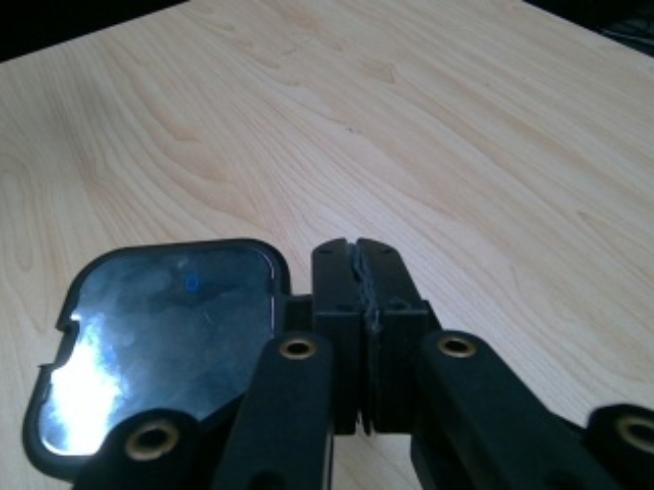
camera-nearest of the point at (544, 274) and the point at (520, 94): point at (544, 274)
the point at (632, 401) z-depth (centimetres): 20
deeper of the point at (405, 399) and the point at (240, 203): point at (240, 203)
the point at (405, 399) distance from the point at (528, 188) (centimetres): 24
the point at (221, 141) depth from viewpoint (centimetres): 32
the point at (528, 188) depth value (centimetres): 28
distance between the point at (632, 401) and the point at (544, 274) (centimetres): 7
